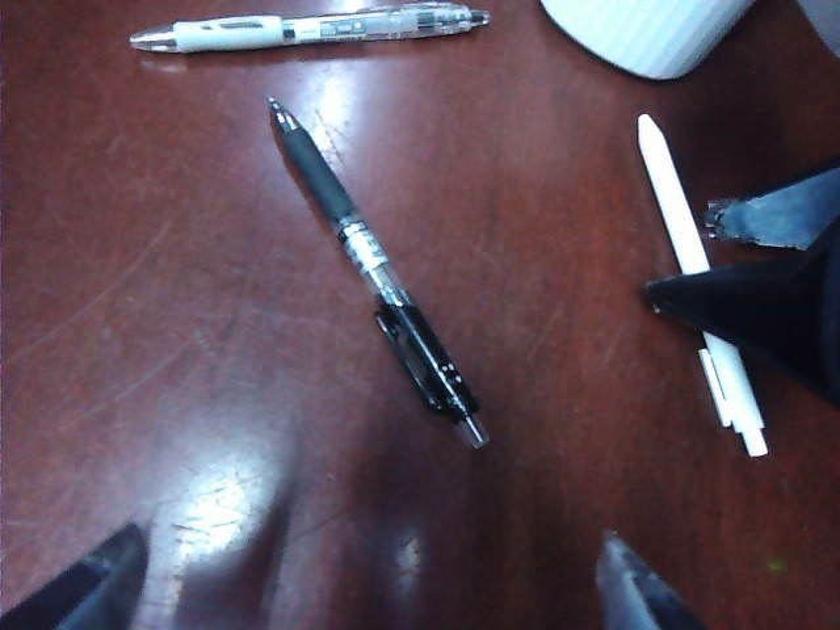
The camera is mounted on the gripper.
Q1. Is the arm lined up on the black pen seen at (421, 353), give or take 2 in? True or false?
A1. true

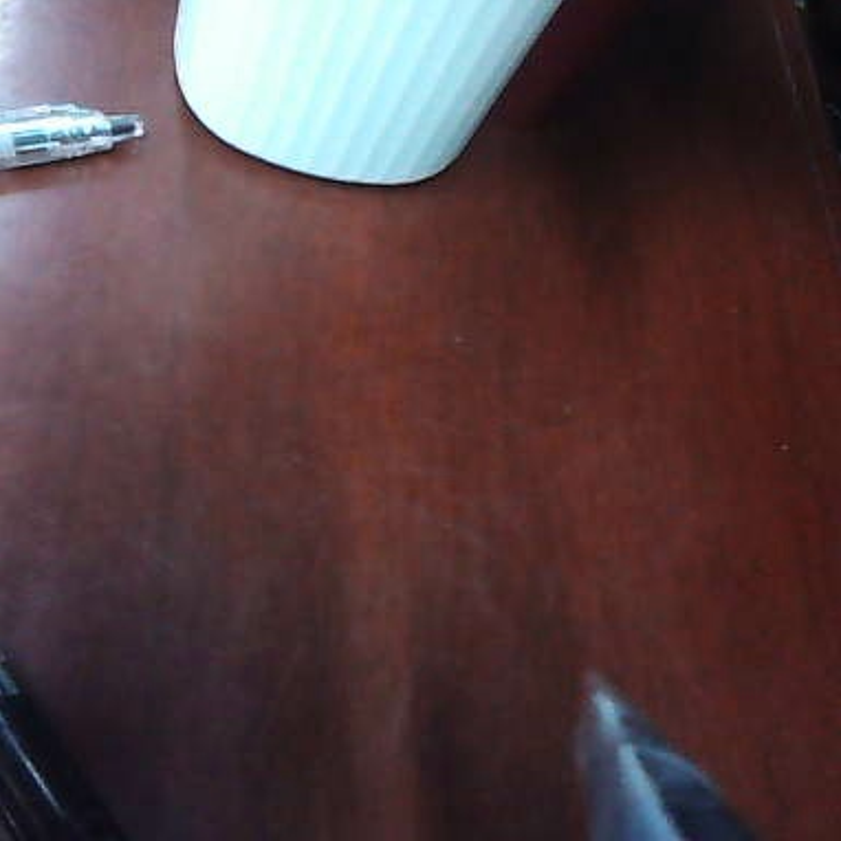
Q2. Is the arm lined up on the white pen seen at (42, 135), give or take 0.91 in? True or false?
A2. false

